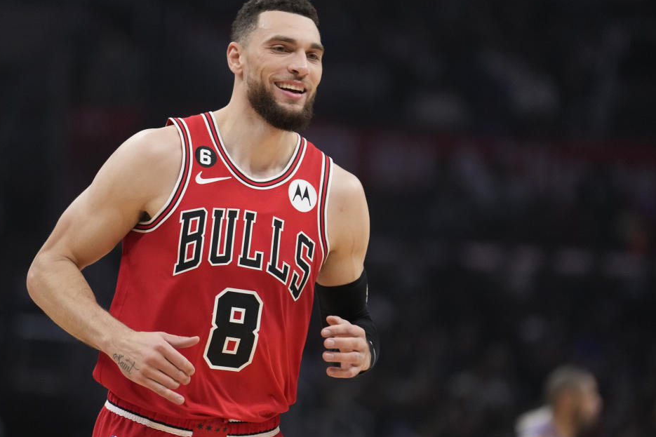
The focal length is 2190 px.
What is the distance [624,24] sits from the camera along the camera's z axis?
38.5 m

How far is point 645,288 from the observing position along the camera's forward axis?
30630 millimetres

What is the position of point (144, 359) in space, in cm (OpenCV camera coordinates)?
(-49, 38, 589)

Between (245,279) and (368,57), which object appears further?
(368,57)

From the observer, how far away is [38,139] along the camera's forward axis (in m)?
33.6

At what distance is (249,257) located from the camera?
21.8 ft

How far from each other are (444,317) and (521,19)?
10839 mm

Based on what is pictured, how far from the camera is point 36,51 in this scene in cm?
3614

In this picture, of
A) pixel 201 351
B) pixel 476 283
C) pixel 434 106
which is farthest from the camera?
pixel 434 106

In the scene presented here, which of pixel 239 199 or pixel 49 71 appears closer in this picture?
pixel 239 199

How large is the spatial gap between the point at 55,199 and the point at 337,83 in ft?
23.9

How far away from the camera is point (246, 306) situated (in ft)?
21.7

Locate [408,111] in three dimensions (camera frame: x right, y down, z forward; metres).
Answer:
(1.33, -1.76, 36.13)

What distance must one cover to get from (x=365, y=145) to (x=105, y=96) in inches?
158

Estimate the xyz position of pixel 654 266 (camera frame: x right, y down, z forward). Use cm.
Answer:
(463, 69, 3099)

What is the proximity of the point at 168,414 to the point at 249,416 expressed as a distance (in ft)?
0.87

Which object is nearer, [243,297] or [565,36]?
[243,297]

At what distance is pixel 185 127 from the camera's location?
692cm

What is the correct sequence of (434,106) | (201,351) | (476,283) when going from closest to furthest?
(201,351) < (476,283) < (434,106)

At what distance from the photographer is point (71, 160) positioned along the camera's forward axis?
31.6 m

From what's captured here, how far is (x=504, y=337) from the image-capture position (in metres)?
29.4

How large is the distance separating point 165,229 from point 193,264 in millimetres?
143

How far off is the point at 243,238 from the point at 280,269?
0.51ft
